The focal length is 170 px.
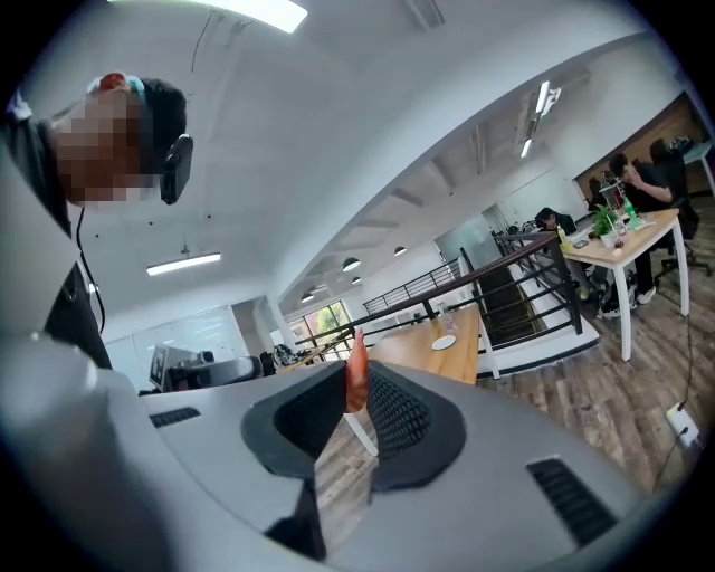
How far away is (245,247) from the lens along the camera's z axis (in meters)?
3.276

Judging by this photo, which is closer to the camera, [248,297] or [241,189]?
[241,189]

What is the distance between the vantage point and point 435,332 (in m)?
1.134

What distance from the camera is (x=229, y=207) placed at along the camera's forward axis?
224.4cm

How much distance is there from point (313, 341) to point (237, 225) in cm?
260.8

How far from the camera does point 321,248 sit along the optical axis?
2.194 metres

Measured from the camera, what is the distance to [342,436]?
4.405ft

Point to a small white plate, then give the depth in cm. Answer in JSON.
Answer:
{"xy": [445, 343], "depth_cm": 85.9}

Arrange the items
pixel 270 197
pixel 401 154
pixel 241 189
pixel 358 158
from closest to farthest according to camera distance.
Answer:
pixel 401 154
pixel 358 158
pixel 241 189
pixel 270 197

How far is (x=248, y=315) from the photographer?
4.965 metres

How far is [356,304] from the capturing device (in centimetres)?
833.9

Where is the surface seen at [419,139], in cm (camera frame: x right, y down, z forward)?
(49.3, -116.5, 111.0)

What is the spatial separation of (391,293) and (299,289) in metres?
3.964

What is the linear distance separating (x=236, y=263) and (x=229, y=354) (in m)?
1.871

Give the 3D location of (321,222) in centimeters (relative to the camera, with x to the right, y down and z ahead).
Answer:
(-50.3, -75.7, 212.6)

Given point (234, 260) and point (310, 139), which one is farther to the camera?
point (234, 260)

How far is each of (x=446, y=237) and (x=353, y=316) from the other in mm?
5427

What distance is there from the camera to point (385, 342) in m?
1.475

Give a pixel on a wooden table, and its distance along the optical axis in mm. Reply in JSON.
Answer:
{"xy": [412, 349], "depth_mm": 1071}

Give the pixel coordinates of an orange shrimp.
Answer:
(355, 378)
